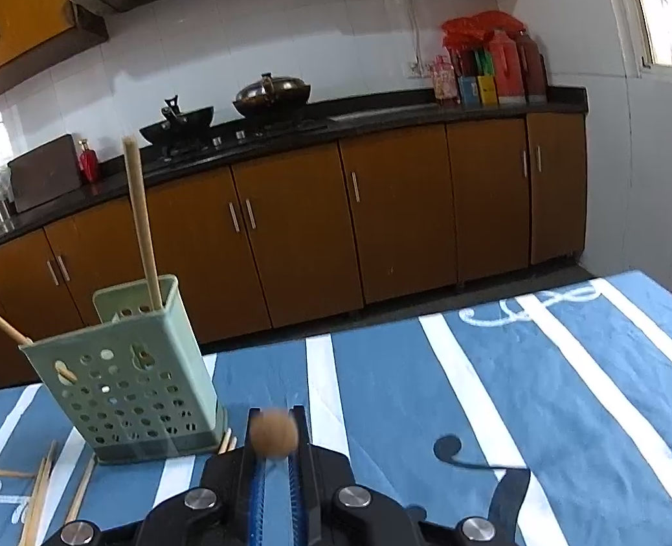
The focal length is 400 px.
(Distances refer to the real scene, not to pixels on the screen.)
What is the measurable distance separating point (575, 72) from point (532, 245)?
863mm

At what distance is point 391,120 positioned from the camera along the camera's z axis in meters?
1.376

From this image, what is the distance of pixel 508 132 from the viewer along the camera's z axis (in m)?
1.446

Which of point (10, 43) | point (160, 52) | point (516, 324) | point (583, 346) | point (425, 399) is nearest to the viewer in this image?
point (425, 399)

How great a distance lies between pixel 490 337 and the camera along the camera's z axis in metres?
0.408

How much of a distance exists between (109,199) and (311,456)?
1447 millimetres

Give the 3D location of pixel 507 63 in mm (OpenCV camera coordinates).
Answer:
(800, -954, 1509)

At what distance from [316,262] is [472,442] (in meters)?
1.258

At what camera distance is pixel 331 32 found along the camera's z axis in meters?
1.696

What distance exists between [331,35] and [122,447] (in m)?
1.935

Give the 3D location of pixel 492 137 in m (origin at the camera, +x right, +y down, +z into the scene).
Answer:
(0.629, -0.543, 1.444)

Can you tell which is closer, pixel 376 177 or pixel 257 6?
pixel 376 177

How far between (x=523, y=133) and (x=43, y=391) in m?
1.732

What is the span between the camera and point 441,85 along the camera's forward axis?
1.792 meters

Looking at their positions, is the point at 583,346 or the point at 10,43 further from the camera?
the point at 10,43

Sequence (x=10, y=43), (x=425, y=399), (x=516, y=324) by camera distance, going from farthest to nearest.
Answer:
(x=10, y=43) → (x=516, y=324) → (x=425, y=399)

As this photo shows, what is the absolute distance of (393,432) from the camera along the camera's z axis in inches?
12.13

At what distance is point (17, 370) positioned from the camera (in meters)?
1.409

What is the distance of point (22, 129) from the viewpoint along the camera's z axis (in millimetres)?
1518

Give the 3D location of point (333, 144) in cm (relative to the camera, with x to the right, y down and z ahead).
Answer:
(-0.1, -45.0, 135.9)

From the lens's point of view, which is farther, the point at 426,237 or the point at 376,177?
the point at 426,237

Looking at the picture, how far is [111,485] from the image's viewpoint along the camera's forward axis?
0.273 metres

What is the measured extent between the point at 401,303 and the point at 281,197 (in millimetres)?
688
